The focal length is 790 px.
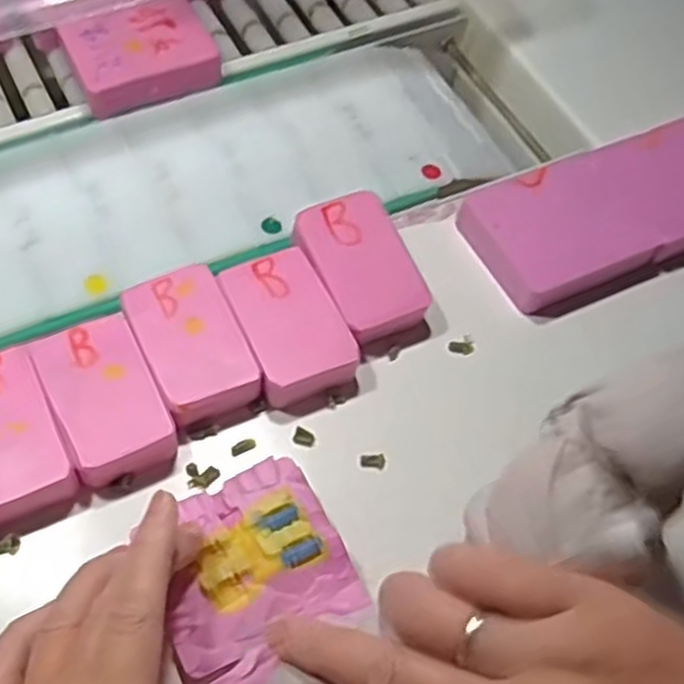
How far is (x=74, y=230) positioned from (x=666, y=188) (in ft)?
1.01

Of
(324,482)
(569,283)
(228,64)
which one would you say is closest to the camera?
(324,482)

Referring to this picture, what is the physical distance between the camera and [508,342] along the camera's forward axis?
397 millimetres

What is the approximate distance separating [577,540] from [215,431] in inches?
6.78

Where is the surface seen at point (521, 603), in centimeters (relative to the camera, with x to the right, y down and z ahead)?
(5.2, 7.7, 23.0)

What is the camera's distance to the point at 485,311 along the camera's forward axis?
1.334ft

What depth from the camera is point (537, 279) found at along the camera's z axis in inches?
16.00

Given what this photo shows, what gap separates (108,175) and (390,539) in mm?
238

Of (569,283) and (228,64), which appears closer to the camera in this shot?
(569,283)

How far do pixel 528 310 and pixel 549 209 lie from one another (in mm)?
57

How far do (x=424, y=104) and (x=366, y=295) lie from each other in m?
0.15

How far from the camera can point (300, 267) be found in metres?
0.38

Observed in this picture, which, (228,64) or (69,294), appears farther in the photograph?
(228,64)

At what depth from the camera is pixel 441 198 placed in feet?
1.47

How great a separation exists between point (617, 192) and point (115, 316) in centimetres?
26.8

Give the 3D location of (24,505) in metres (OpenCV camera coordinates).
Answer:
(-0.130, 0.067, 0.304)

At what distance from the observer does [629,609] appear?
0.762 ft

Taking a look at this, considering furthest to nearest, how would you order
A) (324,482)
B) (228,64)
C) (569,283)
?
(228,64)
(569,283)
(324,482)

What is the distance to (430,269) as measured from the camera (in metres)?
0.42

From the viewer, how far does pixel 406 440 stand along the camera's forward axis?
363 mm

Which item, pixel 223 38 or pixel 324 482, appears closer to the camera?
pixel 324 482

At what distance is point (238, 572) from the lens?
306 millimetres

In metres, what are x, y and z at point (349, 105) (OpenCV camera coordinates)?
(0.002, -0.131, 0.462)
